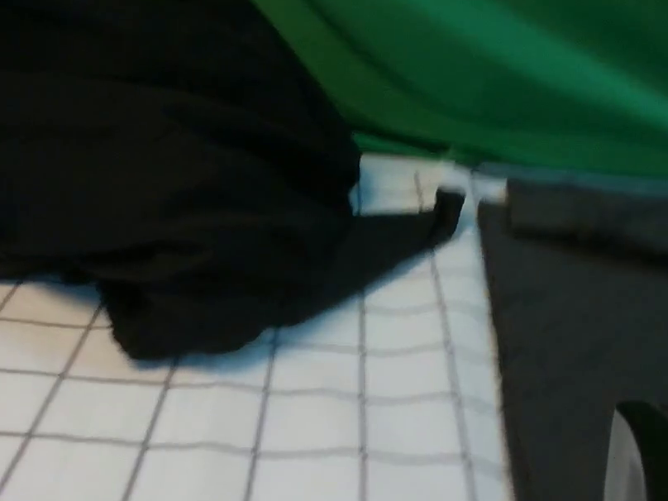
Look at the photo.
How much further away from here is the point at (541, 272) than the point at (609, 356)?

It's 73 millimeters deeper.

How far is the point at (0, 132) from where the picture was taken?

384 millimeters or so.

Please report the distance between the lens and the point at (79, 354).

Depth: 374 millimeters.

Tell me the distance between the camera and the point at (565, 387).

Maybe 387 millimeters.

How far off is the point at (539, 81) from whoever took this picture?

Roughly 604 millimeters.

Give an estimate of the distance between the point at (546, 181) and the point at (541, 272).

The distance is about 139 millimeters.

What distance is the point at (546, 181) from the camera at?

599 millimeters or so.

